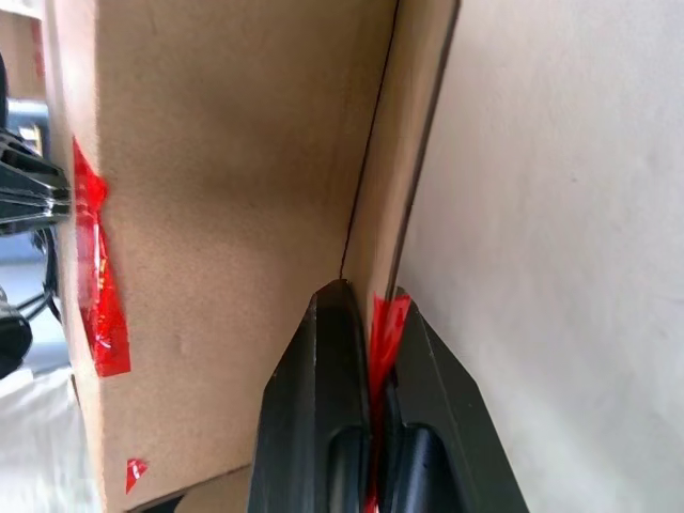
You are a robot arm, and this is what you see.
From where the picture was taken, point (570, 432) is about 0.101m away.
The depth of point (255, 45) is 0.076m.
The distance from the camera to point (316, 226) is 0.100m.
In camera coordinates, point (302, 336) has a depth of 0.070m.
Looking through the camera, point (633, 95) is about 0.085m away.
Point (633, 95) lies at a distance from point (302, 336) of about 0.082m.
